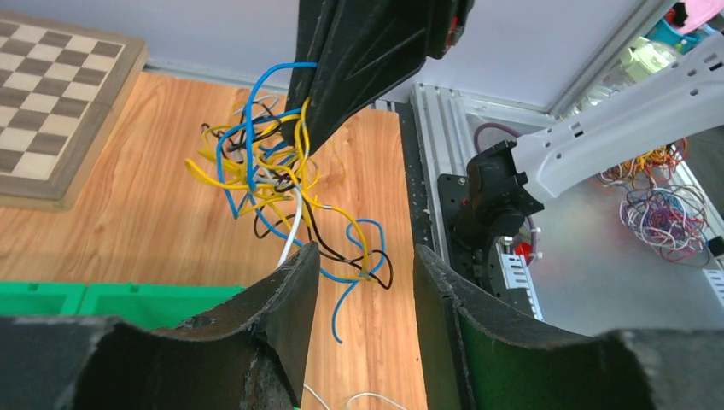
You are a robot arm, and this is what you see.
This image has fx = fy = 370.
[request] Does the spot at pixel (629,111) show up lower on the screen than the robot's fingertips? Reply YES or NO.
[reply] NO
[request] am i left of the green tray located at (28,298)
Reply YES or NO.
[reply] NO
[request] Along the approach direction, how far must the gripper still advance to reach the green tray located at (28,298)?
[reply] ~1.8 inches
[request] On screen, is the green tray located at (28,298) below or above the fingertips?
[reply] below
